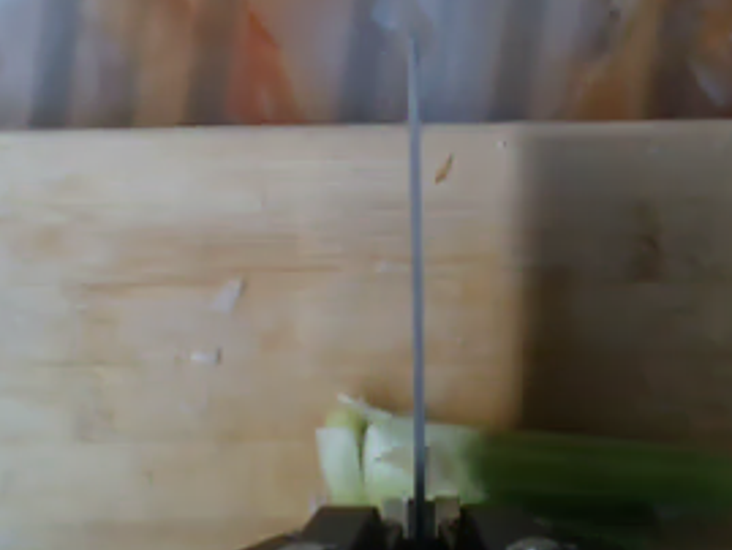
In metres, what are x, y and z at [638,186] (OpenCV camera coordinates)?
(0.067, -0.022, 0.299)

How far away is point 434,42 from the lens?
1.034 ft

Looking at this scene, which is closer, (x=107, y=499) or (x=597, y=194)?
(x=597, y=194)

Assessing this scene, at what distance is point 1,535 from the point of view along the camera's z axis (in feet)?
1.066

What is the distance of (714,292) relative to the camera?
30.1 cm

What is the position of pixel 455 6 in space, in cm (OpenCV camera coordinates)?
(2.3, -6.9, 31.3)

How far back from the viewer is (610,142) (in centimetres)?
29.9

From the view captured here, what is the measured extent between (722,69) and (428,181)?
8.2cm

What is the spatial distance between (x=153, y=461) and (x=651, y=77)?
0.525 feet

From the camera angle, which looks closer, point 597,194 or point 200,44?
point 597,194

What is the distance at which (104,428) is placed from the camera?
31.8 centimetres

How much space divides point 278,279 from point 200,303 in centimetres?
2.1

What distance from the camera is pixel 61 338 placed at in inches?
12.43

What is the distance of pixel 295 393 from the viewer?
0.312 metres

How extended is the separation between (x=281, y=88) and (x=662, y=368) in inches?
4.76

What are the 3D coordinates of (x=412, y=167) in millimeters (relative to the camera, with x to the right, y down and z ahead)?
(11, -27, 302)

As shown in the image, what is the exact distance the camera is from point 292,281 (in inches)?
12.14

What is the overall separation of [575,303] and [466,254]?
3.0 cm

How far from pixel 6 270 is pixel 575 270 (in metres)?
0.142

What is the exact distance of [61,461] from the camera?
1.051ft
